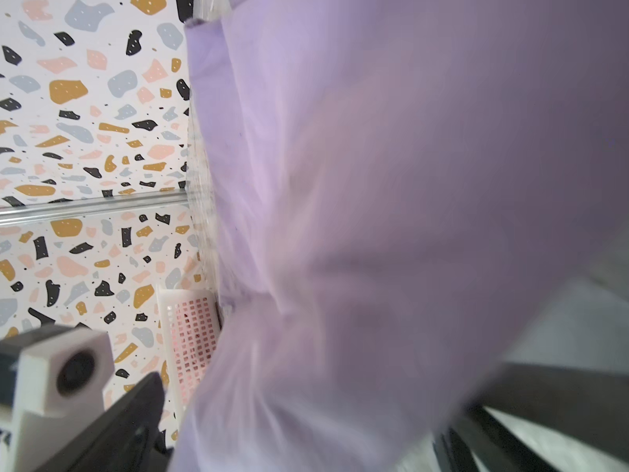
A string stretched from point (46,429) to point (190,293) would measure 42.1 centimetres.
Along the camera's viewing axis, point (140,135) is 51.4 centimetres out.
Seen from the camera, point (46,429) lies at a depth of 11.8 centimetres.
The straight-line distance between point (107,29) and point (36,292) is 60.4 centimetres.
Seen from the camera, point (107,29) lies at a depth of 32.6 centimetres.
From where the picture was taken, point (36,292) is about 58.2 centimetres away.
